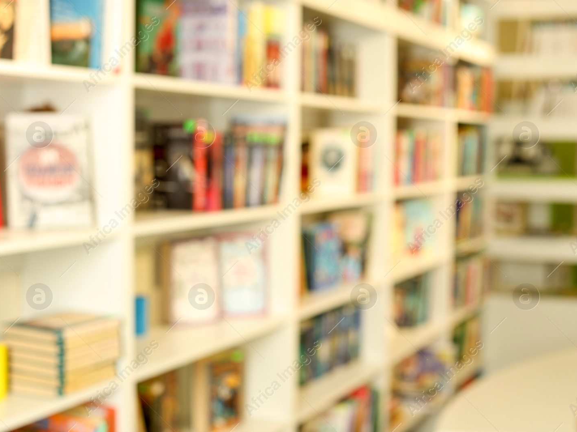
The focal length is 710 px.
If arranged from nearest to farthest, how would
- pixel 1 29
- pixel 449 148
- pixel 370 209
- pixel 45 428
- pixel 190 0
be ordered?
pixel 1 29 → pixel 45 428 → pixel 190 0 → pixel 370 209 → pixel 449 148

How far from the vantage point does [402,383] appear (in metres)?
3.49

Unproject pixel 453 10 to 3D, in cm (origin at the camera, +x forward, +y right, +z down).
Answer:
(385, 90, -112)

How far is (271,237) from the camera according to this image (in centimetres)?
252

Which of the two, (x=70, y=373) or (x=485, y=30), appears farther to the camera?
(x=485, y=30)

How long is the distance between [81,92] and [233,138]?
0.56m

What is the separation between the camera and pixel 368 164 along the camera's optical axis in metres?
3.05

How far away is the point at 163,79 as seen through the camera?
1.91 m

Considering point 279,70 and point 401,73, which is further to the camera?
point 401,73

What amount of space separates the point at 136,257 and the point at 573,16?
128 inches

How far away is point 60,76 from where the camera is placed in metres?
1.62

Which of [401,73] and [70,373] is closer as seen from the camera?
[70,373]

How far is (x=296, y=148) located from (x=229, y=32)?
511 millimetres

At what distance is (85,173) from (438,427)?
1.07 metres

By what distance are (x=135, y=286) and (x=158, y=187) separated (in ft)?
1.19

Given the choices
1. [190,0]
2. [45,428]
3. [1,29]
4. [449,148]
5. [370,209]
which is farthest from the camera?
[449,148]

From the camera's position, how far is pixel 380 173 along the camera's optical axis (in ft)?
10.3

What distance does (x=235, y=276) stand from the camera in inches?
95.2

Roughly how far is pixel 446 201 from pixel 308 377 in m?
1.47

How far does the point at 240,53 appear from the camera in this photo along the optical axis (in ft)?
7.35

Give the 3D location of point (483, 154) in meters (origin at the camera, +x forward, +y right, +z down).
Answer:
(4.40, 1.21, -0.38)

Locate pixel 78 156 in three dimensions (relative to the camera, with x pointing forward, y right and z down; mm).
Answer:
(1791, -533, -150)

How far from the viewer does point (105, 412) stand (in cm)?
187
